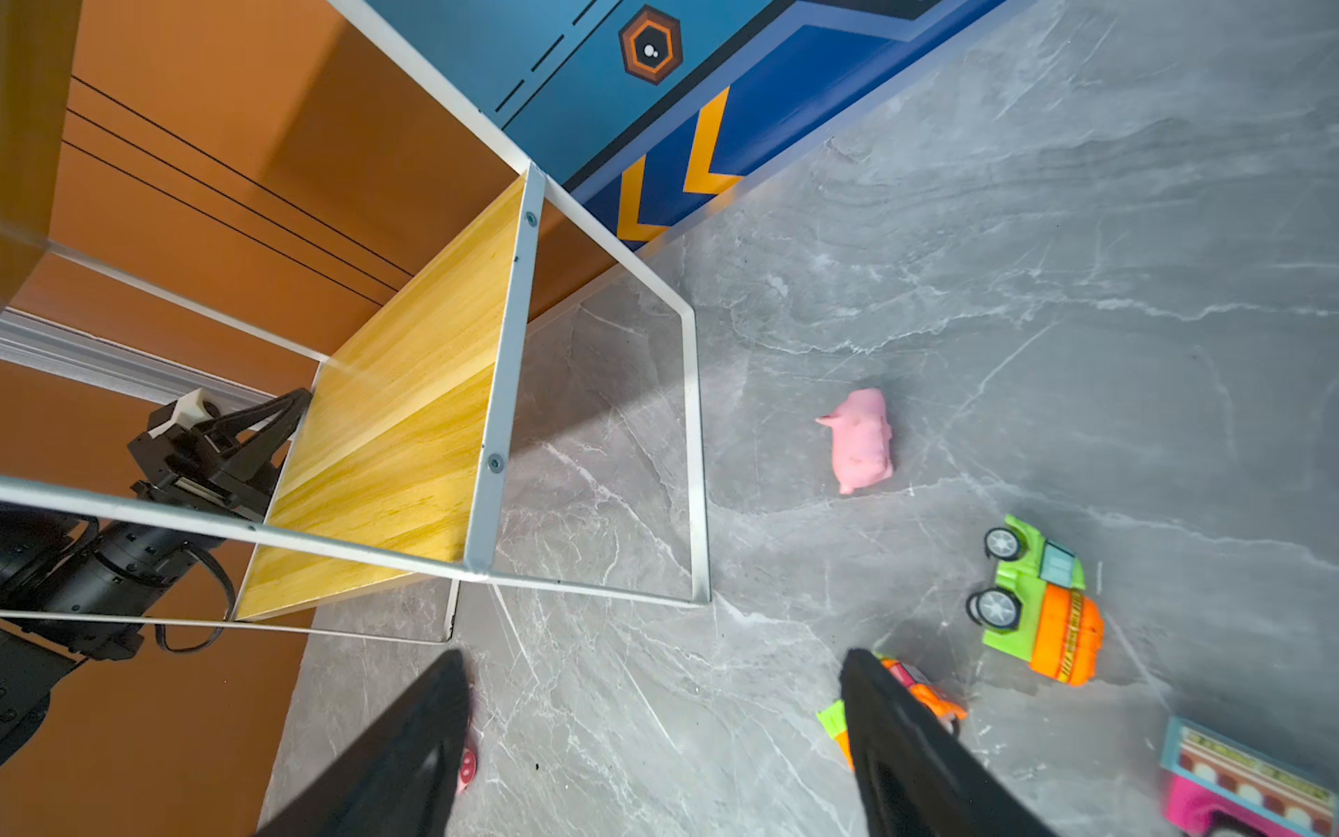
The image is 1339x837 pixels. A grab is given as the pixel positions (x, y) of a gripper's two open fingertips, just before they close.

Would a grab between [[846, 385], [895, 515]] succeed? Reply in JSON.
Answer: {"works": true}

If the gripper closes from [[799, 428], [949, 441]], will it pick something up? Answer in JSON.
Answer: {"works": true}

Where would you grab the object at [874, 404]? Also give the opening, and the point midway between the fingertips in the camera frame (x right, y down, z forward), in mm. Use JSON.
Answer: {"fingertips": [[819, 455], [920, 437]], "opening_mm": 49, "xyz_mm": [111, 21, 243]}

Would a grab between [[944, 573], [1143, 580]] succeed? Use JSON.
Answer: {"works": true}

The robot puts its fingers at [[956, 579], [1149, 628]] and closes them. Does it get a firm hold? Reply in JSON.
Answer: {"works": true}

